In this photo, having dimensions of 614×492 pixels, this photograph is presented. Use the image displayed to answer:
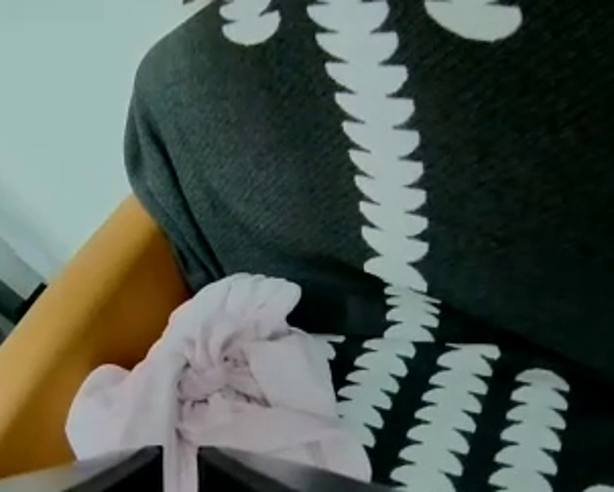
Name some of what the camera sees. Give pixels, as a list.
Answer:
- cloth (226, 364)

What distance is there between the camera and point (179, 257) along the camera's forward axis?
1.011 ft

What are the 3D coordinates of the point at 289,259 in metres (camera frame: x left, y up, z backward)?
(0.013, -0.010, -0.253)

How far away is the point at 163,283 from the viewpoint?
0.991ft

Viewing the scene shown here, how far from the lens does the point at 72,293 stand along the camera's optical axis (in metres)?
0.236

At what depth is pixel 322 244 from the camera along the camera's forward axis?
232 mm

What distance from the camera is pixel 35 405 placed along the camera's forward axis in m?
0.177

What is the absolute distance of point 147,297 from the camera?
285 mm

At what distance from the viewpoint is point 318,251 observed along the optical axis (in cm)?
23.7

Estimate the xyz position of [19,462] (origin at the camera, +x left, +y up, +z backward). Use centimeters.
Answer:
(24.7, -20.2, -15.4)

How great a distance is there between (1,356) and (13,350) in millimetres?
20

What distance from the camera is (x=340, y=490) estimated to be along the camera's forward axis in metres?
0.069

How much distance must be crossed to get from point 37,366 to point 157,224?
7.45 inches
